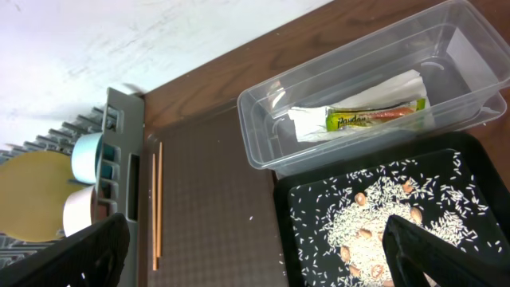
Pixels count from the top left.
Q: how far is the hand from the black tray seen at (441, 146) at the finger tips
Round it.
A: approx. 36 cm
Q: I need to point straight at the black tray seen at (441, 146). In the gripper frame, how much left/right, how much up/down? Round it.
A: right by 26 cm, down by 8 cm
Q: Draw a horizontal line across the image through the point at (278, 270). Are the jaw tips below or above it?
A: above
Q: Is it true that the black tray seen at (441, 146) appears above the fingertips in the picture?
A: yes
